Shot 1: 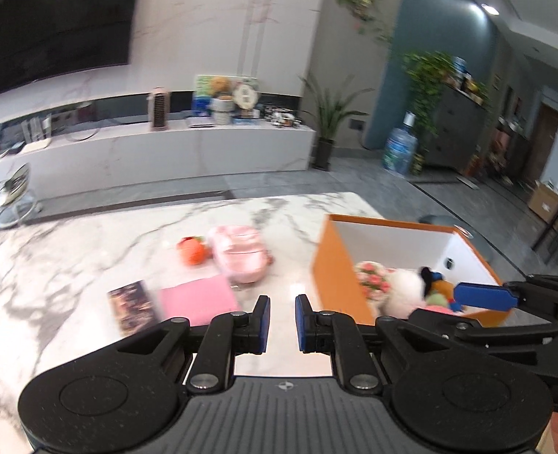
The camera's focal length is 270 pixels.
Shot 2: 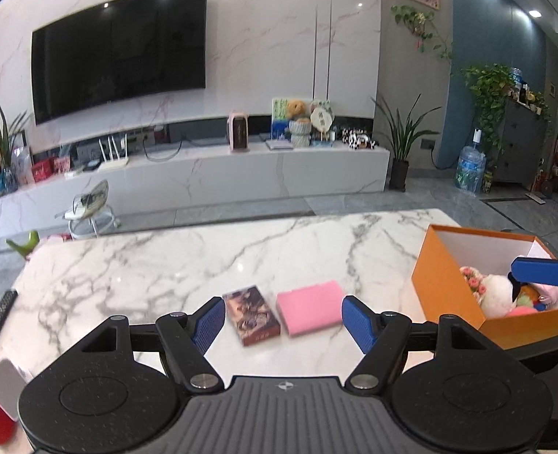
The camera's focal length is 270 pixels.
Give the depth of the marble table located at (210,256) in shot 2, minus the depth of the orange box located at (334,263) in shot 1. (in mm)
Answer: 139mm
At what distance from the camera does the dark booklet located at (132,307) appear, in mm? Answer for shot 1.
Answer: 317mm
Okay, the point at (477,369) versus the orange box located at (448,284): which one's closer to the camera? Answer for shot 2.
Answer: the point at (477,369)
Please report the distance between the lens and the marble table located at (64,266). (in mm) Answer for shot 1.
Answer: 368mm
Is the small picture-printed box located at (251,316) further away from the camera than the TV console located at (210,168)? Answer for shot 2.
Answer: no
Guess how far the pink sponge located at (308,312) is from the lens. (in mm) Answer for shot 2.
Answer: 369mm
